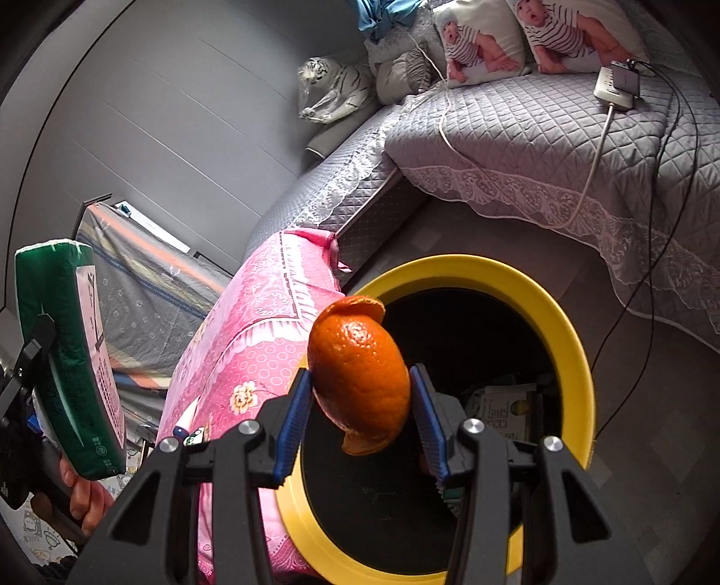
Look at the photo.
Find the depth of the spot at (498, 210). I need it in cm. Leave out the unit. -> 64
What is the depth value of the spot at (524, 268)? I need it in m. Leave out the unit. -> 0.70
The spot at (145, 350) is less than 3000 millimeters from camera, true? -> yes
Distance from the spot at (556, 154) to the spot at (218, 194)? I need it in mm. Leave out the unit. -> 2065
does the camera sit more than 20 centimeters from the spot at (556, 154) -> yes
